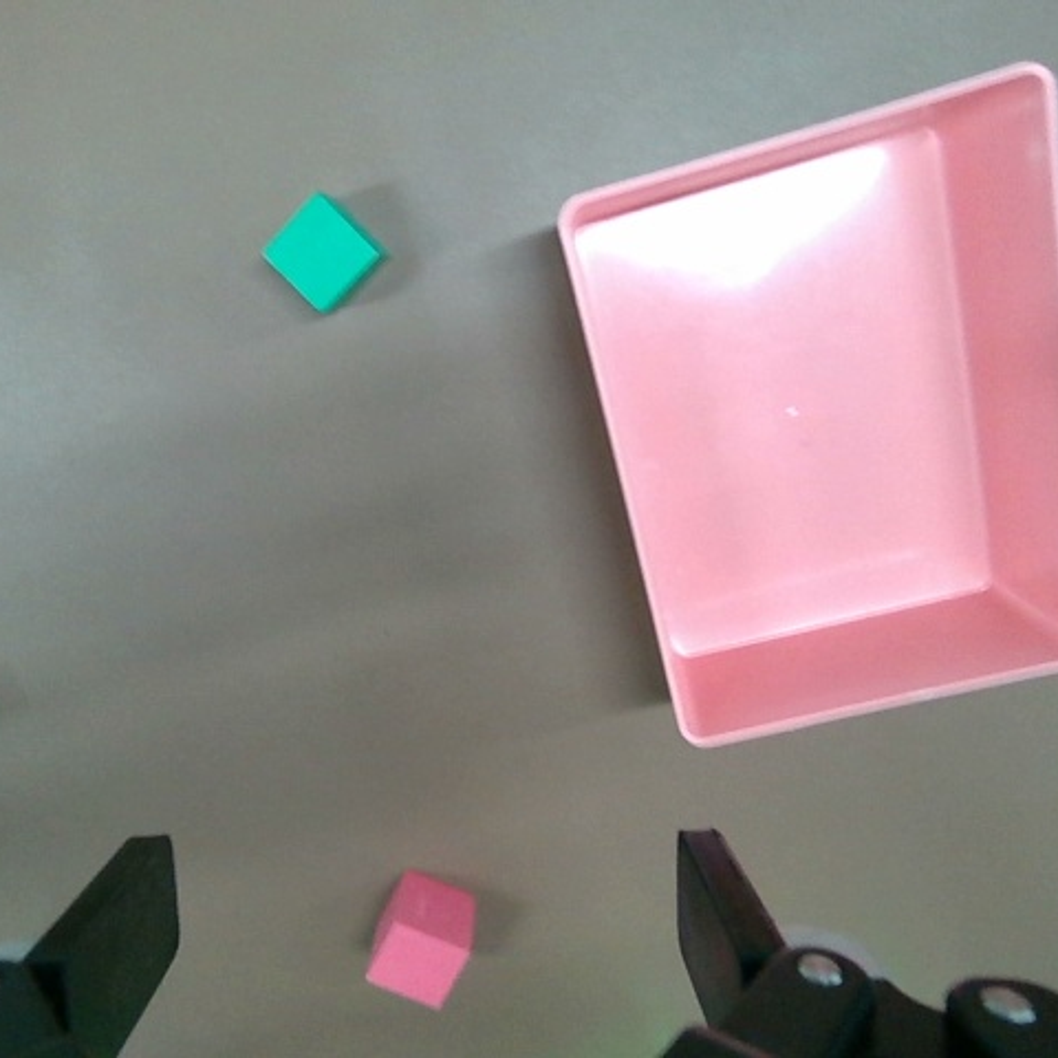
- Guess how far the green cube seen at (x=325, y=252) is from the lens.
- It's 49.0 centimetres away.
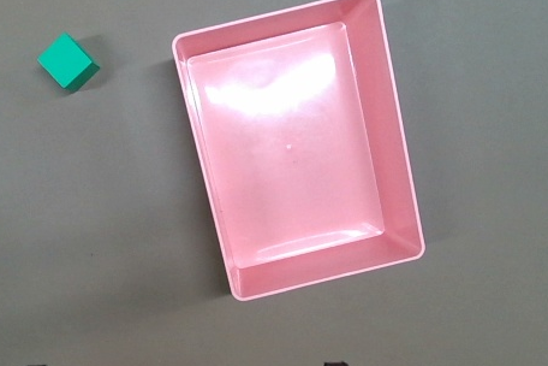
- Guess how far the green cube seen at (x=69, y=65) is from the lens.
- It's 57.4 centimetres away.
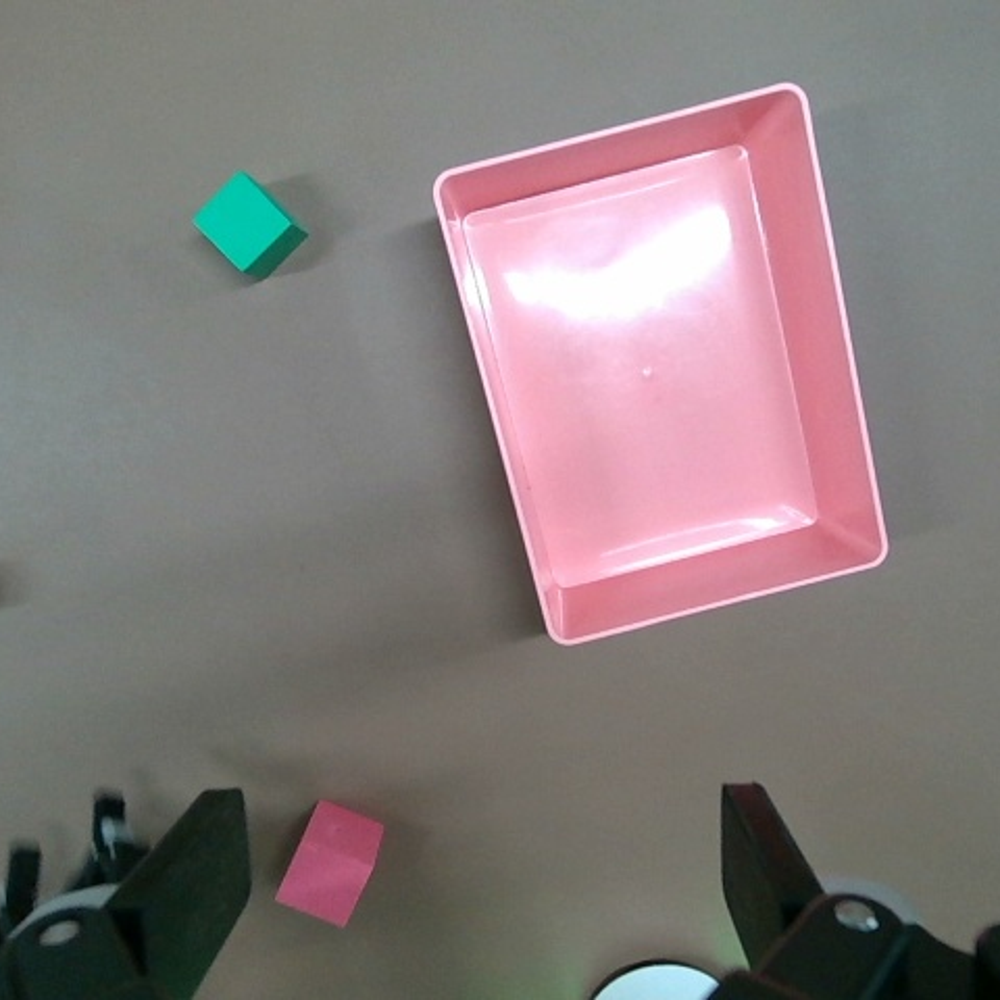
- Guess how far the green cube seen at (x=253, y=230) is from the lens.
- It's 55.2 centimetres away.
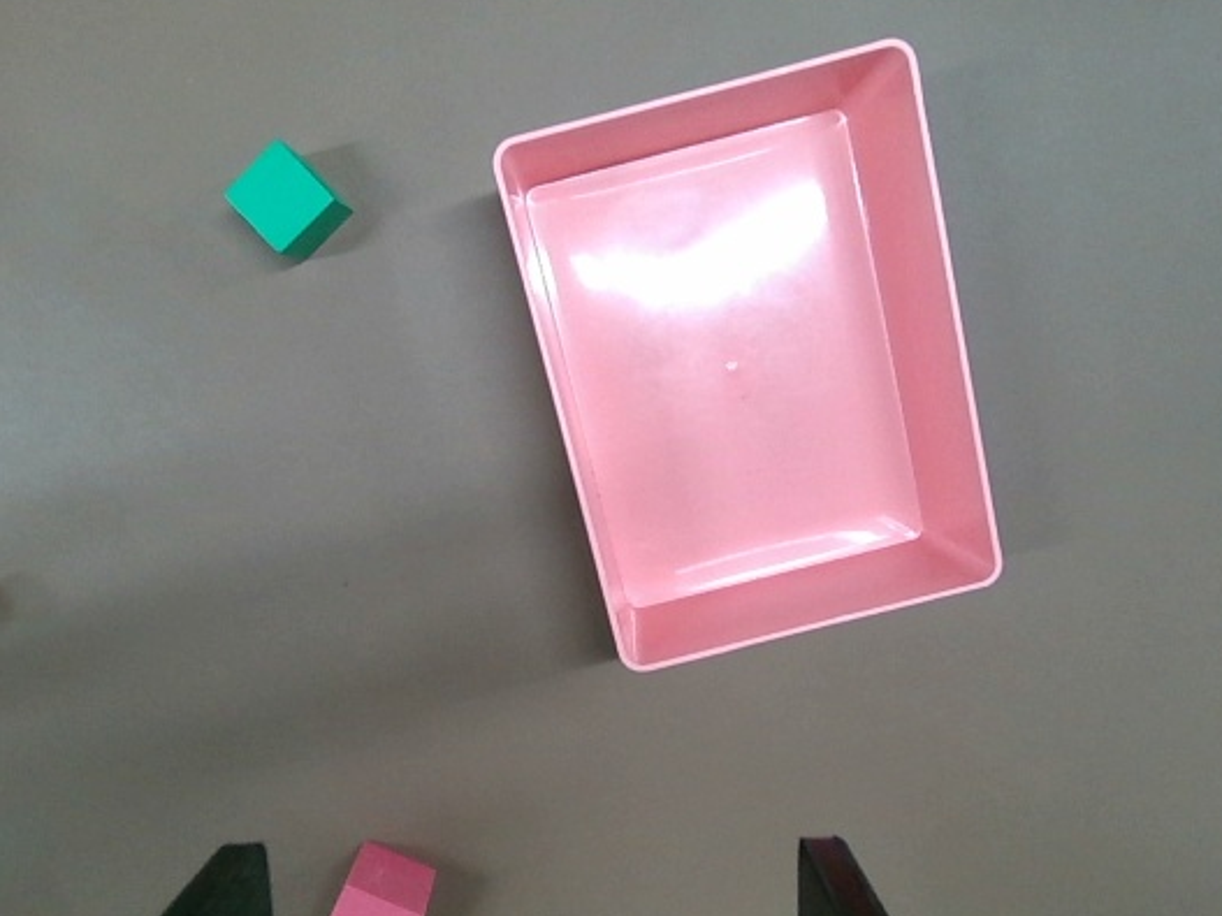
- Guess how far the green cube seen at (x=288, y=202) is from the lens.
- It's 54.8 centimetres away.
